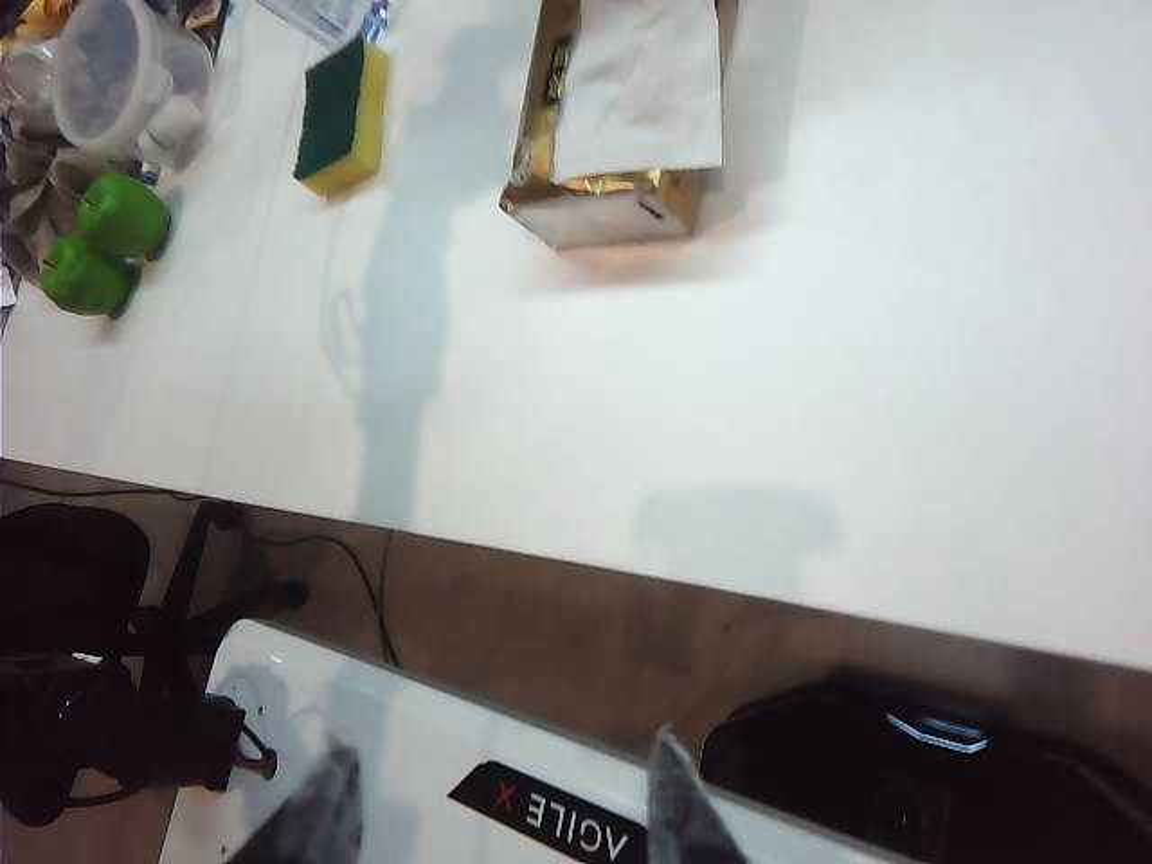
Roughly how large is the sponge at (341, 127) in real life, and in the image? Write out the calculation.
Actual span: about 11.6 cm
Endpoints: (333, 193), (353, 41)
Span in the image = sqrt((353 - 333)^2 + (193 - 41)^2) = 153 px
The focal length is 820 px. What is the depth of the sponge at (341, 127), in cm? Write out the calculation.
Depth = focal length * actual span / span in the image = 820 * 11.6 / 153 = 62.2 cm
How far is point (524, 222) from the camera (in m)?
0.46
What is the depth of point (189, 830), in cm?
58.7
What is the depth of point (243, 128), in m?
0.80
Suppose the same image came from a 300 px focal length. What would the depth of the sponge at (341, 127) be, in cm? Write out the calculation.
Depth = focal length * actual span / span in the image = 300 * 11.6 / 153 = 22.7 cm
